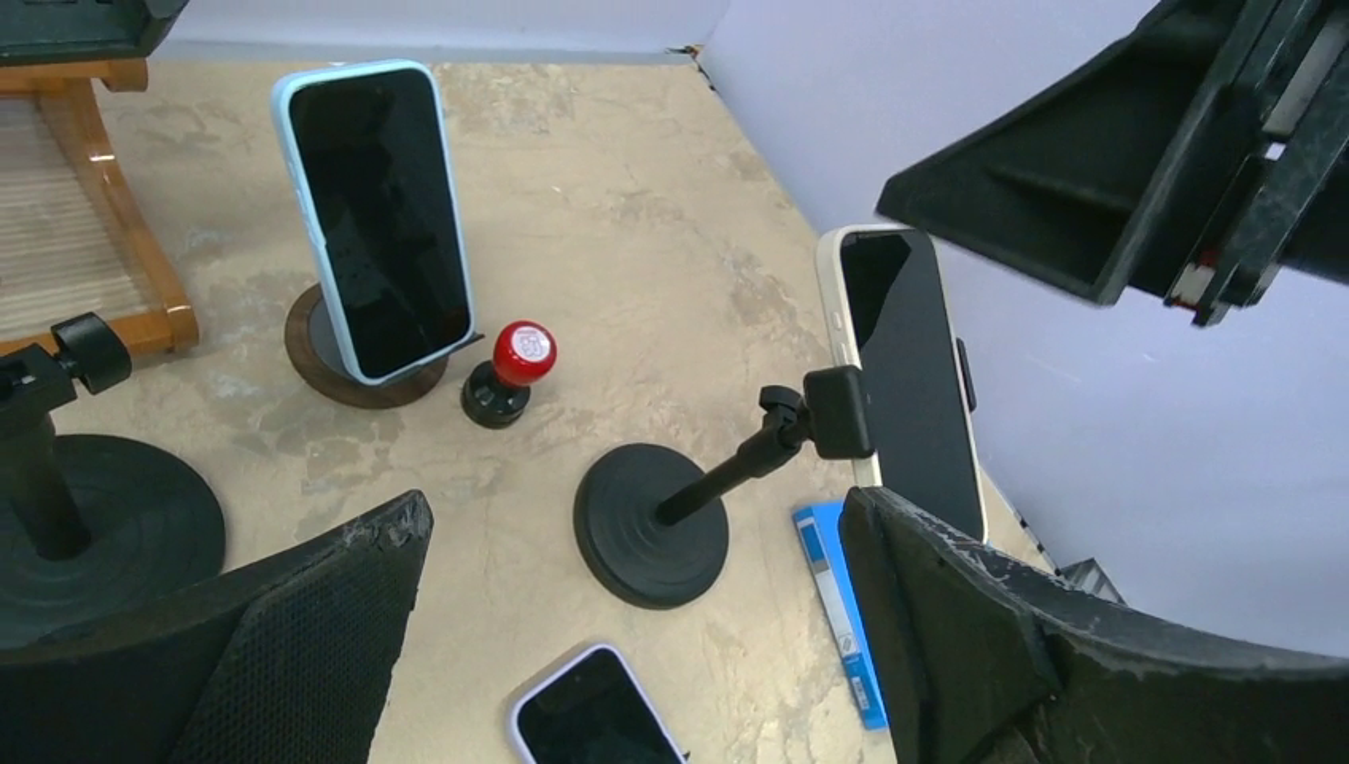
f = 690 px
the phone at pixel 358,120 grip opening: 2.9 inches
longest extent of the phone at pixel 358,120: 5.9 inches
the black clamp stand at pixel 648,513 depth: 17.7 inches
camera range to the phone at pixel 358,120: 11.7 inches
